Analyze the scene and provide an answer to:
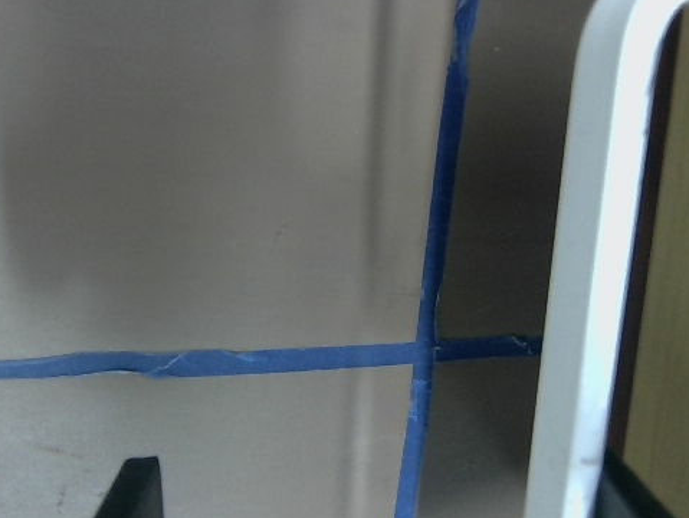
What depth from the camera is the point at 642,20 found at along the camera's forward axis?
0.140m

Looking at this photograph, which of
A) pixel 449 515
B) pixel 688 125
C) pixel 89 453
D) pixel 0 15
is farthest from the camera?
pixel 449 515

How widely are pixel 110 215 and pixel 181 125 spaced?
0.041 metres

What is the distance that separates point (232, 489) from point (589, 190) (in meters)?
0.200

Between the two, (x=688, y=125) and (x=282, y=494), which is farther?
(x=282, y=494)

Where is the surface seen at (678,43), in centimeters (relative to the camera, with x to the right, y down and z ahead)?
(9.1, -5.9, 18.5)

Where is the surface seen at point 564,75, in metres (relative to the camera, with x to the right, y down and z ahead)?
(0.096, -0.080, 0.294)

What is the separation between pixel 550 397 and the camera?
0.152 meters

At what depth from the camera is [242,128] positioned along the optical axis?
24.6 centimetres

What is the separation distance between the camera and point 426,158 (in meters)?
0.278

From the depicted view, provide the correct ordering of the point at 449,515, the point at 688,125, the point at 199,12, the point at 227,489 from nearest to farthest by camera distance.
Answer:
the point at 688,125
the point at 199,12
the point at 227,489
the point at 449,515

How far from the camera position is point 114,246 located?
238 mm

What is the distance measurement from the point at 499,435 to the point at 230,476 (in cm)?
13.0

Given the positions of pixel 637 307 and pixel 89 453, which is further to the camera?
pixel 89 453

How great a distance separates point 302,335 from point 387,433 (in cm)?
6.4

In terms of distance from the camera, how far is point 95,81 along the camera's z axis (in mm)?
223

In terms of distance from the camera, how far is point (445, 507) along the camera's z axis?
0.323m

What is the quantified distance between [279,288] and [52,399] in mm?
94

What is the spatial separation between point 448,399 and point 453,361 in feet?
0.058

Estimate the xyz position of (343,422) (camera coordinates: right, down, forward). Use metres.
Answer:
(-0.001, 0.070, 0.292)

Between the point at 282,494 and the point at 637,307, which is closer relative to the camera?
the point at 637,307

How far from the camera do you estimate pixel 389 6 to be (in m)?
0.257

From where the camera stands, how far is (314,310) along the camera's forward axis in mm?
275
